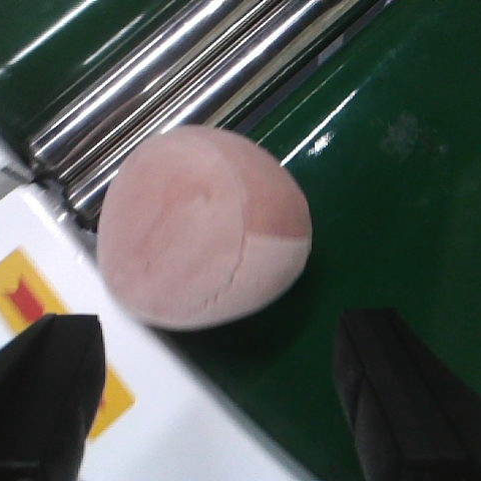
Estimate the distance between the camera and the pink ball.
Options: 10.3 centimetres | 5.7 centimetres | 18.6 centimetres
18.6 centimetres

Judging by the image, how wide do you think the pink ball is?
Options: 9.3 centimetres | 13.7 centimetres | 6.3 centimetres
9.3 centimetres

